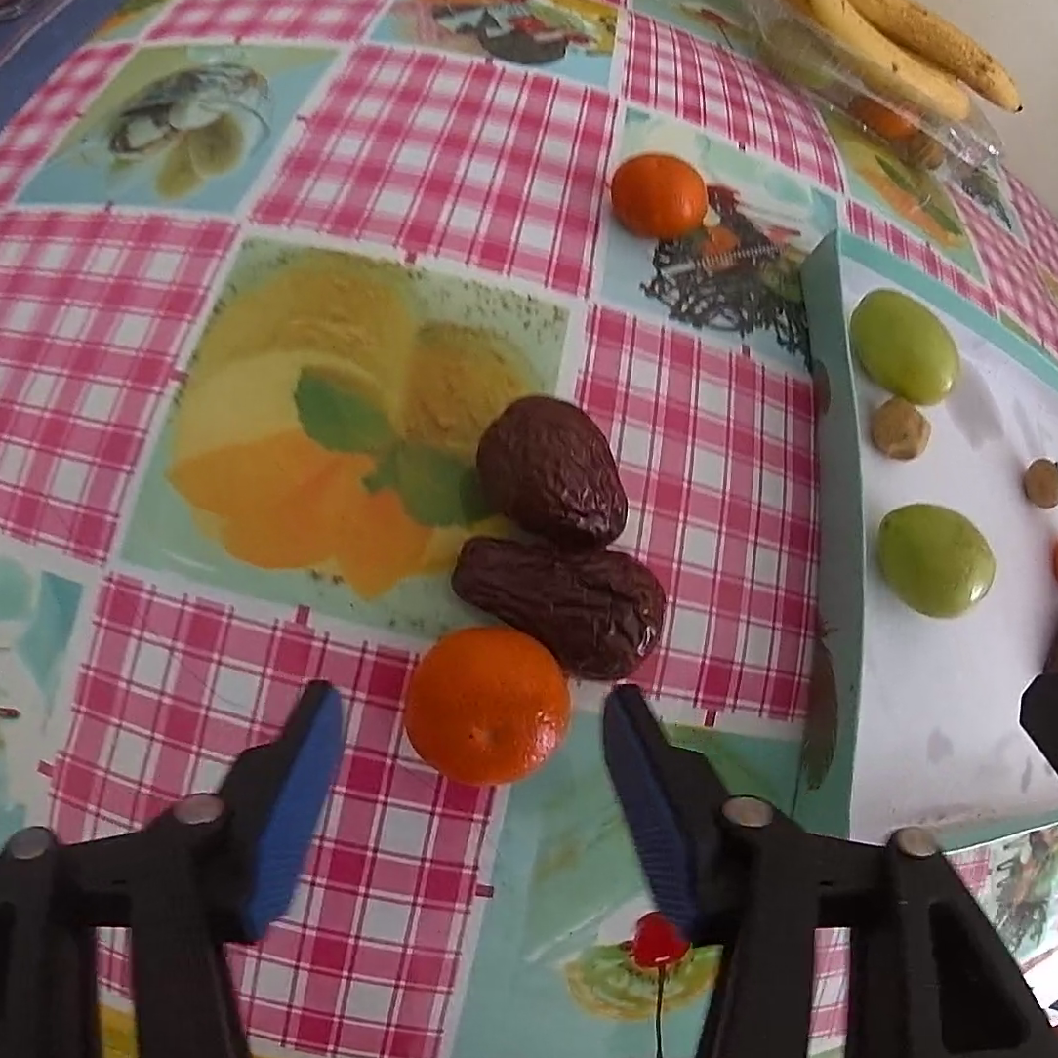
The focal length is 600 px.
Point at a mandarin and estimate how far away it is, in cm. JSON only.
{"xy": [487, 704], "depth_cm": 12.8}
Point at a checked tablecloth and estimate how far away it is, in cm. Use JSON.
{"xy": [85, 319], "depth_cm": 16.6}
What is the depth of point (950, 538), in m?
0.151
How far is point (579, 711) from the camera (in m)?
0.162
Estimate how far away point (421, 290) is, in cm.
18.2
